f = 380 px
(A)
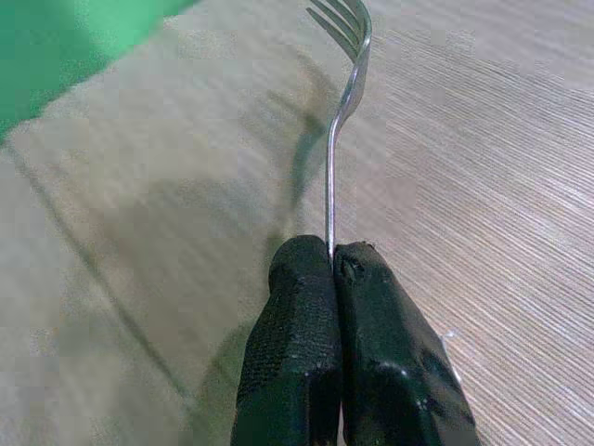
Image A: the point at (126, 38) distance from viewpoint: 193 millimetres
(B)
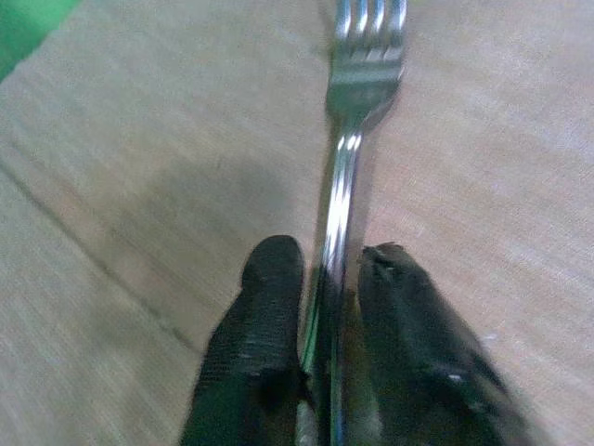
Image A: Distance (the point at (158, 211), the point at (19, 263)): 69 millimetres
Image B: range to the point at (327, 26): 151 millimetres
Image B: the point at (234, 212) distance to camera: 137 millimetres
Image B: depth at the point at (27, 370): 141 millimetres
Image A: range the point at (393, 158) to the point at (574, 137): 70 millimetres
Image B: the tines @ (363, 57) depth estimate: 133 millimetres
